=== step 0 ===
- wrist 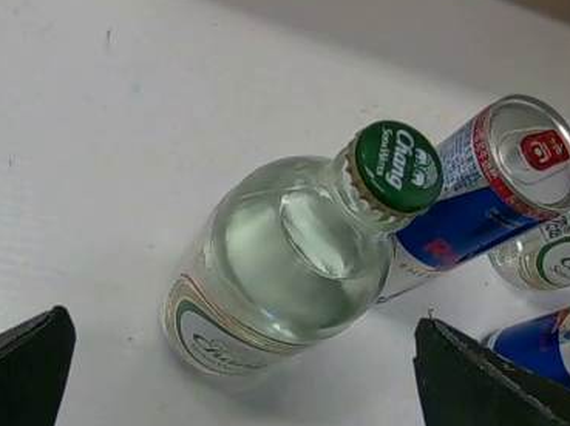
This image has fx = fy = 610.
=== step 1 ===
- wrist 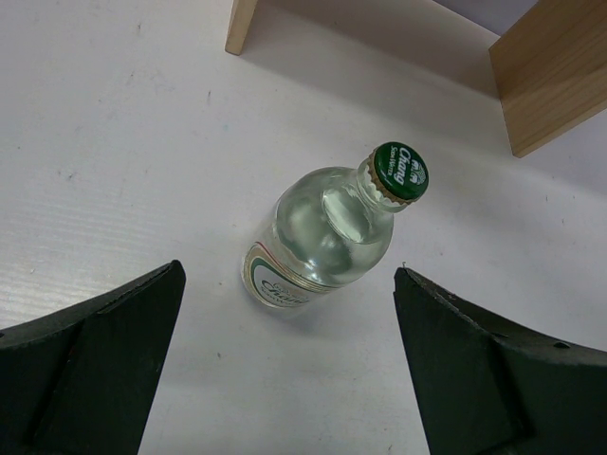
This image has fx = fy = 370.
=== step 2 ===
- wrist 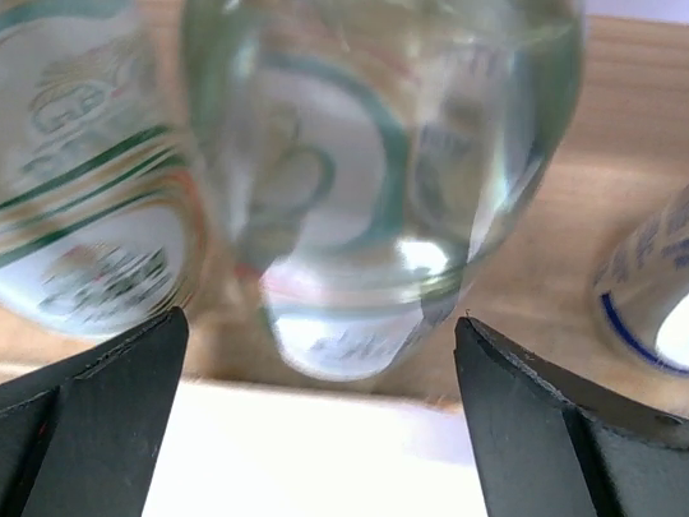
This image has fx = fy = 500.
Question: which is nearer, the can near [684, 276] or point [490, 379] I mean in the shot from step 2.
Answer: point [490, 379]

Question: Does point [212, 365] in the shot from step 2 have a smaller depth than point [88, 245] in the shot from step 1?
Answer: yes

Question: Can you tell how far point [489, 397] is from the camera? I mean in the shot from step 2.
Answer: 11.5 centimeters

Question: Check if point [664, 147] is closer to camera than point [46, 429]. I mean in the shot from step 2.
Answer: no

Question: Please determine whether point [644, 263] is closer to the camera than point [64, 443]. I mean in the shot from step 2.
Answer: no

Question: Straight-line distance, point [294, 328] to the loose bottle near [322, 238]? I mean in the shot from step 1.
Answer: 12.8 centimeters

